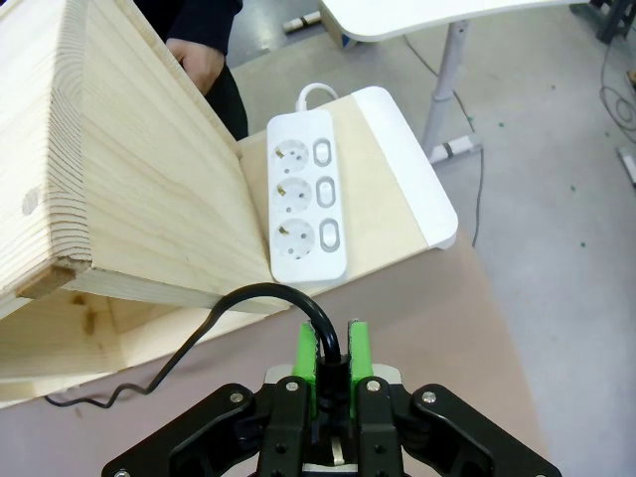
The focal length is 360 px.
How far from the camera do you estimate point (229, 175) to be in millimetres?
314

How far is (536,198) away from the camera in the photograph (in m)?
1.30

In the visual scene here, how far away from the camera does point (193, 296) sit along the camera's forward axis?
162 mm

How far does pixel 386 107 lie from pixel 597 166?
1.52 metres

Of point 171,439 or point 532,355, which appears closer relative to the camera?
point 171,439

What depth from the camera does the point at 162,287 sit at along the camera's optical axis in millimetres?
133

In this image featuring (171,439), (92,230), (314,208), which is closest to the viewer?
(171,439)

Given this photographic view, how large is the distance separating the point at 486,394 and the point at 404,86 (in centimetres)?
149.1

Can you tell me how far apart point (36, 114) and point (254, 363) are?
360 mm

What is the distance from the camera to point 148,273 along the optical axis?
4.75 inches

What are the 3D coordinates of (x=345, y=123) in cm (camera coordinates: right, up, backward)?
(3.0, 14.0, -39.1)

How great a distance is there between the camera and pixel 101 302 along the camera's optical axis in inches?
13.72

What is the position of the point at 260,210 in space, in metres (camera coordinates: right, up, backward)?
(-0.061, 0.039, -0.374)

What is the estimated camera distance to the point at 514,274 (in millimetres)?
1251

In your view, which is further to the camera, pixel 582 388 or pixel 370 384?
pixel 582 388

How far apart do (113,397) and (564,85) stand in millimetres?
2077

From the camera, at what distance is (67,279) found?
8.6cm

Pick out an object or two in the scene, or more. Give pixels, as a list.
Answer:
- cable (260,288)
